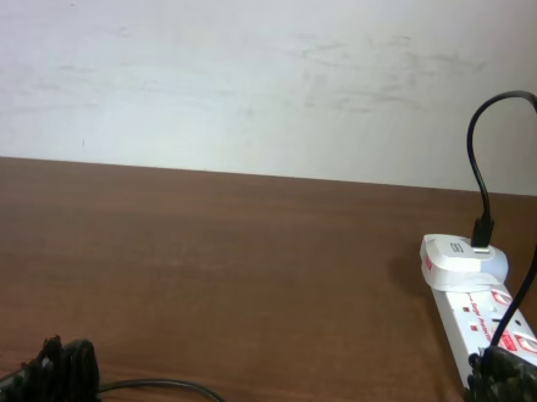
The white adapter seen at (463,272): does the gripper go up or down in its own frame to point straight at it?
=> It's down in the gripper's frame.
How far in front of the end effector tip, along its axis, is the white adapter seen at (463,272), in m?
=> It's 0.223 m.
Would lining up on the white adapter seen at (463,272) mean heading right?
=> Yes
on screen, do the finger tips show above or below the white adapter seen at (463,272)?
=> In the image, the finger tips are below the white adapter seen at (463,272).
